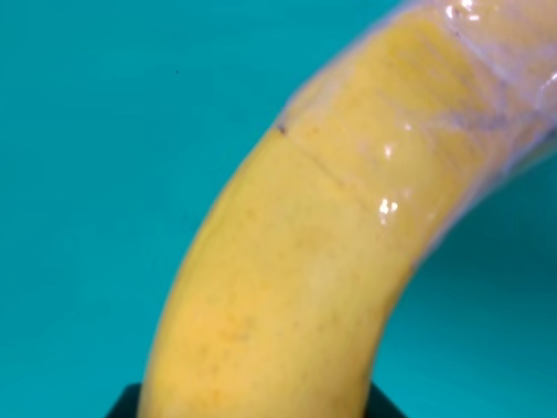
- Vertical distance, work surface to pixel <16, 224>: 0.0 cm.
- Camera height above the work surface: 30.3 cm.
